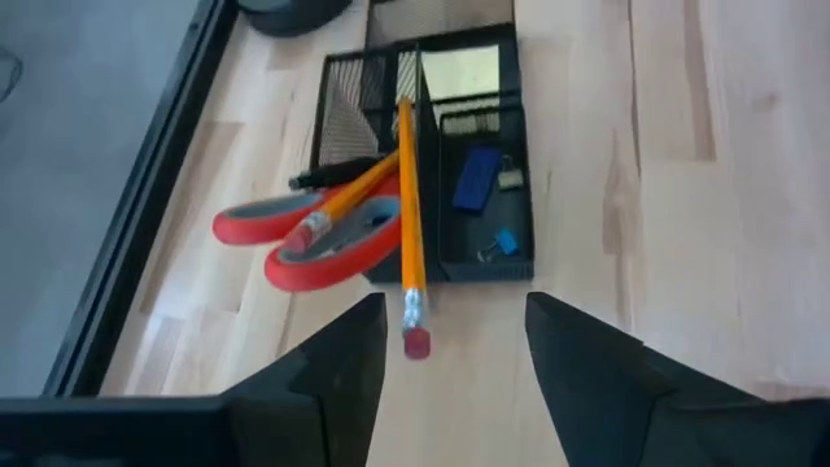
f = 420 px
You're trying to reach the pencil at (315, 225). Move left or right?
Left
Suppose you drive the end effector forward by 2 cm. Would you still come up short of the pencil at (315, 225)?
Yes
